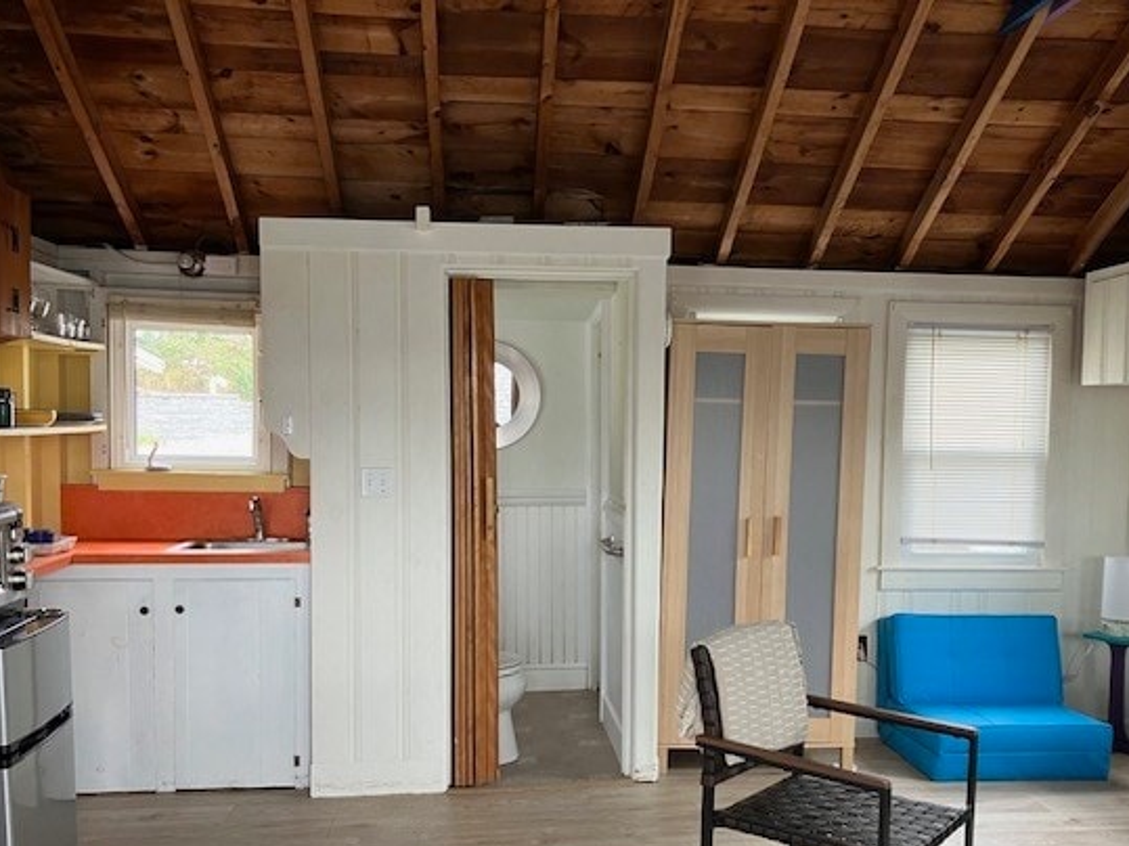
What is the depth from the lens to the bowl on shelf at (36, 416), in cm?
391.3
